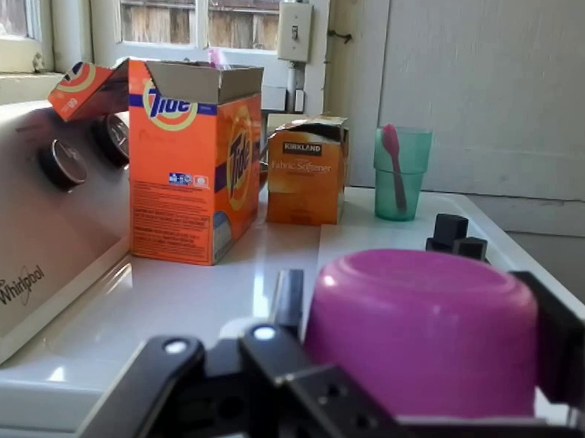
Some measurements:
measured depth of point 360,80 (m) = 1.21
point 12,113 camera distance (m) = 0.54
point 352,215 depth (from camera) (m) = 0.87
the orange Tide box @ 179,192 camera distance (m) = 0.60
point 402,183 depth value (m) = 0.84
